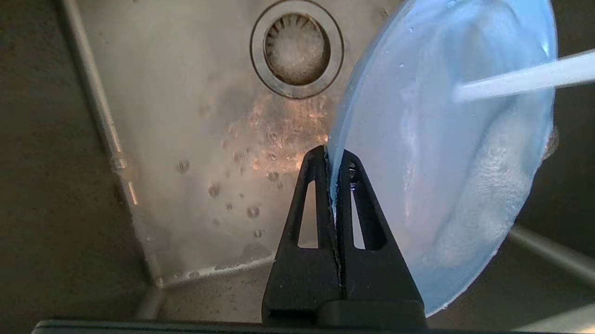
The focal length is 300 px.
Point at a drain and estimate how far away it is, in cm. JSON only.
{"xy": [296, 43], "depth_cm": 37.3}
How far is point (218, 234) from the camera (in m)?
0.401
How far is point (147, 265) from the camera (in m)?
0.385
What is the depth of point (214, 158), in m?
0.380
